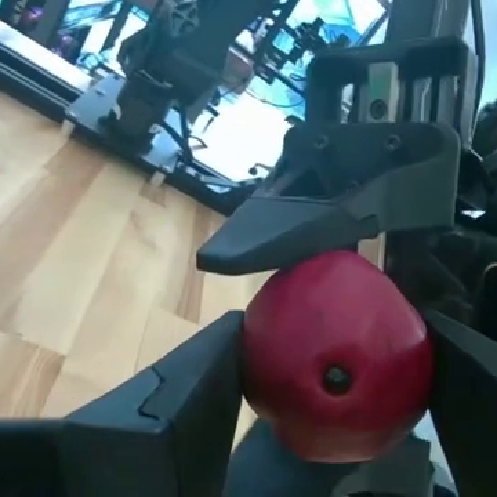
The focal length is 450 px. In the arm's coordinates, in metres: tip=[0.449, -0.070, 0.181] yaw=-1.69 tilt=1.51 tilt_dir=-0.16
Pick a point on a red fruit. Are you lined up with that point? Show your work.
Red fruit: pixel (334, 351)
Where the gripper would land if it went straight down: below the image
Error right in the image: about -0.007 m
Error up in the image: about -0.019 m (as if seen from straight overhead; perspective puts the point's pixel above the landing spot)
Image right, in the arm's axes = (cos(yaw), sin(yaw)) = (cos(-1.69), sin(-1.69)) = (-0.119, -0.993)
Image up, in the arm's axes = (-sin(yaw), cos(yaw)) = (0.993, -0.119)
Move = error right * image right + error up * image up = -0.007 * (-0.119, -0.993) + (-0.019) * (0.993, -0.119) = (-0.018, 0.009) m
Target = tip + move = (0.449, -0.070) + (-0.018, 0.009) = (0.431, -0.061) m
Length of the move = sqrt((-0.018)^2 + 0.009^2) = 0.02012 m
Lined up (within 0.02 m)? 0.02012 >= 0.02, so no
